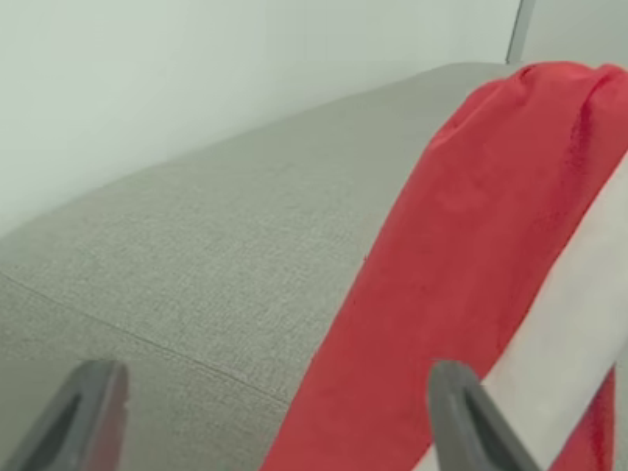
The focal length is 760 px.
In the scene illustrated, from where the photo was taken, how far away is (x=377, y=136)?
82.0 cm

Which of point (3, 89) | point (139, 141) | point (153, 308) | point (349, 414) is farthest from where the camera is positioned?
point (139, 141)

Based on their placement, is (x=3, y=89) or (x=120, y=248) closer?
(x=120, y=248)

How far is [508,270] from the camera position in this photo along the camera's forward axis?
23.8 cm

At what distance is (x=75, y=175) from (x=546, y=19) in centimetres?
131.8

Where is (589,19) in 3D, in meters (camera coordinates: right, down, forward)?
(0.582, -0.449, 1.699)

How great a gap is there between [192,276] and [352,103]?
514 millimetres

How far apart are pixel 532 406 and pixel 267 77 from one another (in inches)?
30.62

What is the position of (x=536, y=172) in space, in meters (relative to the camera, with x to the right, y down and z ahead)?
(0.067, -0.018, 0.237)

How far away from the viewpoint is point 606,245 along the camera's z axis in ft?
0.741

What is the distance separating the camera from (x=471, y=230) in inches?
9.64

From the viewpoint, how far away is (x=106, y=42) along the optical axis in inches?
27.70

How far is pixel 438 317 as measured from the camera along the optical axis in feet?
0.814

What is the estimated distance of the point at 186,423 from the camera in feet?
1.476

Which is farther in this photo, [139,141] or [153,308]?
[139,141]

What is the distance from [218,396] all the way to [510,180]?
0.264 m

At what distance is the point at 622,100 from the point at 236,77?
70.2cm

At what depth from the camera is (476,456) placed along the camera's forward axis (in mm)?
107

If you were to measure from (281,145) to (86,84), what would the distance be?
19.3 centimetres

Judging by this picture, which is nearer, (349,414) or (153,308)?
(349,414)

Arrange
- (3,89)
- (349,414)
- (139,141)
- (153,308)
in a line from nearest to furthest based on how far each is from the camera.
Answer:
(349,414) → (153,308) → (3,89) → (139,141)

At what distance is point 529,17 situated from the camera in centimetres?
175.2

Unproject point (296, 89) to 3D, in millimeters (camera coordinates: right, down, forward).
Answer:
(-22, -190, 1040)
